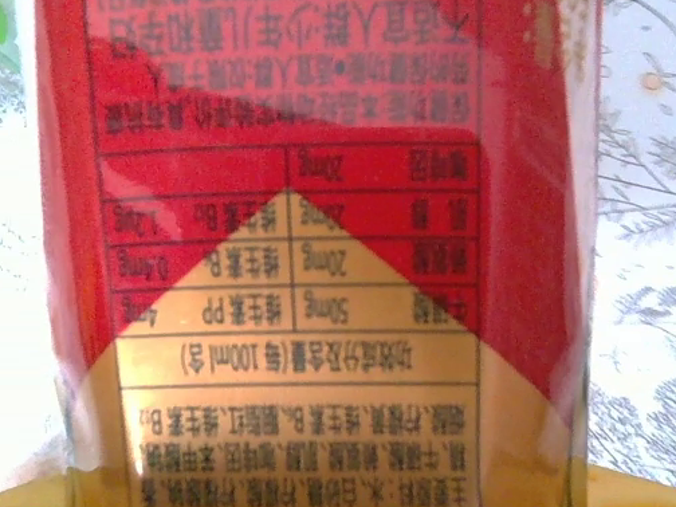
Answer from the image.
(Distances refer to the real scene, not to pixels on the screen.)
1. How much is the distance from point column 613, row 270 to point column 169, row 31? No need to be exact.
They're about 23 centimetres apart.
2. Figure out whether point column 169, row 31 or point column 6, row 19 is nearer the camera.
That would be point column 169, row 31.
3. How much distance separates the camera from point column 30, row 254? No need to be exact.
I'd say 23 centimetres.
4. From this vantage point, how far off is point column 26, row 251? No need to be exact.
23 centimetres, roughly.
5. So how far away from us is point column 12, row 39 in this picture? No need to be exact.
Depth: 21 centimetres.
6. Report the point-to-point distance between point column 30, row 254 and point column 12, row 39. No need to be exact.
Around 9 centimetres.
